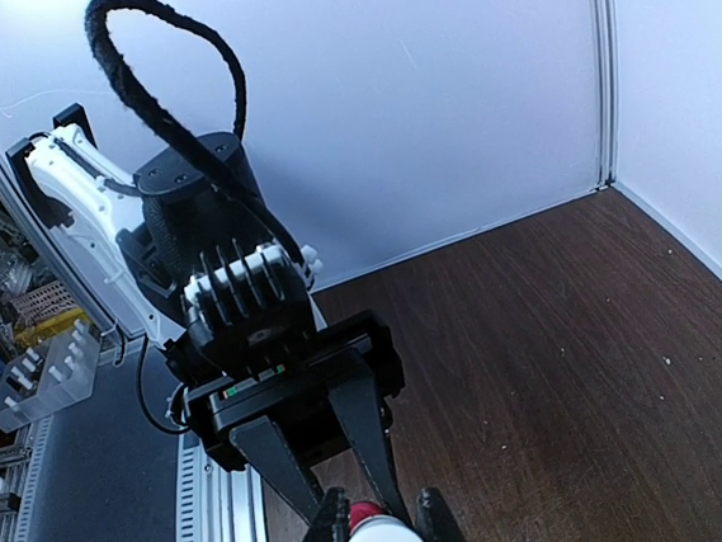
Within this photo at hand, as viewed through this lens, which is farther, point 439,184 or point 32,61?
point 439,184

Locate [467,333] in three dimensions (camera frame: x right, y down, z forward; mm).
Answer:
(144, 84, 567)

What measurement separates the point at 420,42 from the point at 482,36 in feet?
0.330

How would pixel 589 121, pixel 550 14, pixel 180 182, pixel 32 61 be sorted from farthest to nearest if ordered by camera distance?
1. pixel 589 121
2. pixel 550 14
3. pixel 32 61
4. pixel 180 182

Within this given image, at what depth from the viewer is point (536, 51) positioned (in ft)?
1.955

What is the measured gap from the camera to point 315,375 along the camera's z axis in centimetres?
17.6

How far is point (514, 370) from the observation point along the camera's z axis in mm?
502

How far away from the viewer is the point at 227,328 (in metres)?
0.110

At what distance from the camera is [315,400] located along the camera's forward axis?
6.92 inches

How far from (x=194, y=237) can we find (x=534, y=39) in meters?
0.635

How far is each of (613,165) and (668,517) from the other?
652 mm

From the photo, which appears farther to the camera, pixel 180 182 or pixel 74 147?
pixel 74 147

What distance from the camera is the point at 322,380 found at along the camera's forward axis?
0.568ft

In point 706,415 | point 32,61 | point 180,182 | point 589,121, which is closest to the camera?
point 180,182

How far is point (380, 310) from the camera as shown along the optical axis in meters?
0.646

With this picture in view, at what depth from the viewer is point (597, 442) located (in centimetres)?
39.8

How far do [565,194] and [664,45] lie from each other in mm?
354

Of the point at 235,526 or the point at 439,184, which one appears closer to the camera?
the point at 235,526

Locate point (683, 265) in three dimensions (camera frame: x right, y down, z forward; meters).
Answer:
(0.490, -0.010, 0.528)

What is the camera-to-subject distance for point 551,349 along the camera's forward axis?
506 millimetres

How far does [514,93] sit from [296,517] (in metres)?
0.689

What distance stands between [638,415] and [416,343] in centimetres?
30.7

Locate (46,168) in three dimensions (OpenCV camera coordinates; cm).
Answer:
(-28.9, -9.5, 31.5)
